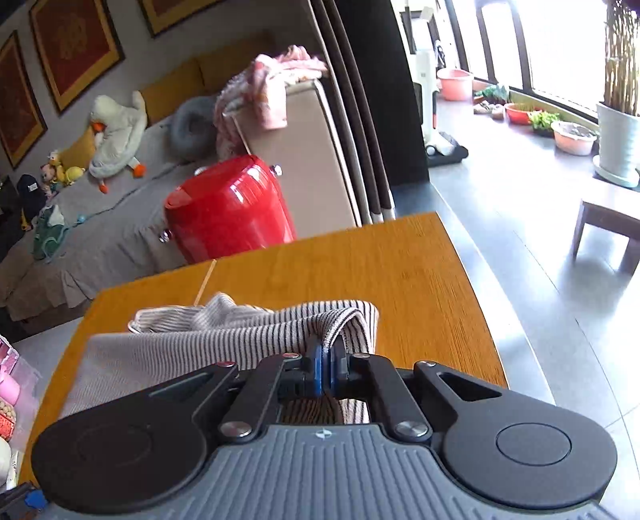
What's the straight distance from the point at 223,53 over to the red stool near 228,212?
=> Around 125.5 cm.
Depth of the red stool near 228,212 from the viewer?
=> It's roughly 53.8 cm from the lens.
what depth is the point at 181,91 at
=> The point at 181,91 sits about 125.9 cm away.
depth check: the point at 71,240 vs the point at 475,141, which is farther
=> The point at 475,141.
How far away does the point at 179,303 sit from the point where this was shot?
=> Estimated at 32.3 cm.
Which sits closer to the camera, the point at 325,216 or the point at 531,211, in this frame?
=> the point at 325,216
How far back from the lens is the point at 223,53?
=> That's 118.4 cm.
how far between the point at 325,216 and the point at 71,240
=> Roughly 149.3 cm in a straight line.
